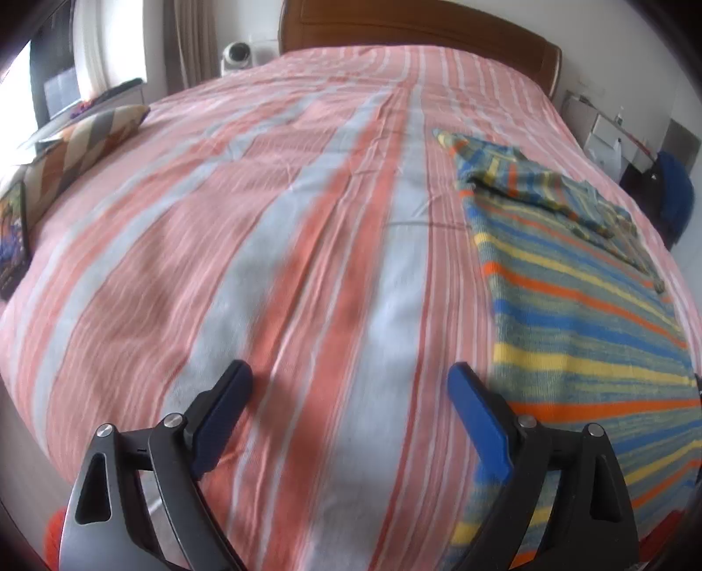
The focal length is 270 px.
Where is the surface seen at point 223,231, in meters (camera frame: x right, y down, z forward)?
(-0.078, -0.036, 0.152)

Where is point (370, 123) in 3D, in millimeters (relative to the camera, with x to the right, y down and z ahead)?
(27, -214, 300)

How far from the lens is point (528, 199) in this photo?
0.211m

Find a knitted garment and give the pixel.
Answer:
[583,334]

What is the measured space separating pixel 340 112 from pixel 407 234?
0.276m

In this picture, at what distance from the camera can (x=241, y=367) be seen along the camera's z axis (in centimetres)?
9.5

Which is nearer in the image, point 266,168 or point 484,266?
point 484,266

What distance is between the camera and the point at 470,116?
45.8cm

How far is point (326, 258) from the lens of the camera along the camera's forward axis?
0.146 metres

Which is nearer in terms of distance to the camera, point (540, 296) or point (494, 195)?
point (540, 296)

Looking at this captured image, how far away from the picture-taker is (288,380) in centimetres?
10.5

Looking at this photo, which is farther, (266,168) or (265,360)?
(266,168)

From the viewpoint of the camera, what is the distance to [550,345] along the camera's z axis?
11.3cm

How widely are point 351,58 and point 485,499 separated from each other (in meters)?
1.610

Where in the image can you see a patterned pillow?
(83, 141)

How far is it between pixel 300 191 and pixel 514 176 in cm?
22.9

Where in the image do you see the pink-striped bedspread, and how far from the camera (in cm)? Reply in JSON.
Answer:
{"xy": [263, 220], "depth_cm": 16.0}

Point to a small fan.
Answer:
(237,55)

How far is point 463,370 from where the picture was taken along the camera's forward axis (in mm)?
99

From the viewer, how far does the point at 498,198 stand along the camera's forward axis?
0.204m

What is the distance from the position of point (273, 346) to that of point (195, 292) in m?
0.053
